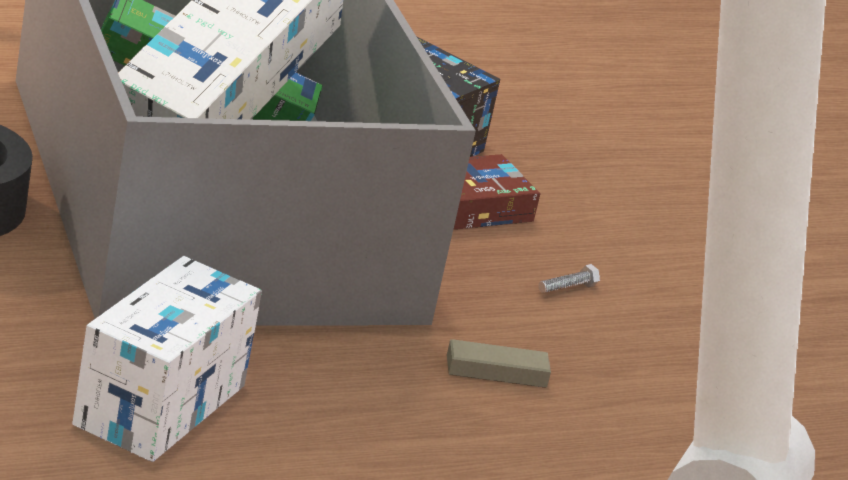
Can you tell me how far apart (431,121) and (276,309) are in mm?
186

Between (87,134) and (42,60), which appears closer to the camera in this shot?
(87,134)

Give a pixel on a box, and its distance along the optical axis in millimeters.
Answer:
(165,357), 1634 millimeters

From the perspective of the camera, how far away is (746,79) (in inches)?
54.42

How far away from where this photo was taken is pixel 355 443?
1.737 meters

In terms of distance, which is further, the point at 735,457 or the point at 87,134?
the point at 87,134

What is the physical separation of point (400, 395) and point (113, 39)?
41.8 centimetres

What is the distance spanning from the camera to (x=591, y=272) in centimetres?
198.3

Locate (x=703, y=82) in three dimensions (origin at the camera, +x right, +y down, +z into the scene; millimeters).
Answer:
(268, -151, 2373)

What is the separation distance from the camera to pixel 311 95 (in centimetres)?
204.5

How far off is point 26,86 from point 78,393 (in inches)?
18.13

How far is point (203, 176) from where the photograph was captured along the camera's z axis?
1.763 meters

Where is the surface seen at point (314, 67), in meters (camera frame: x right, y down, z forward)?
(-0.095, -0.150, 2.153)

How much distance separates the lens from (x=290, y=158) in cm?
177.7

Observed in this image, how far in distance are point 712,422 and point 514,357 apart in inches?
14.93

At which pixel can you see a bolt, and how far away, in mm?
[570, 280], 1972 mm

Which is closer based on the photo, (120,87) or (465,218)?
(120,87)

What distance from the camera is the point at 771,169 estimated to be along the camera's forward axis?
140.1 centimetres

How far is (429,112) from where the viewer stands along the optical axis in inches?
74.06
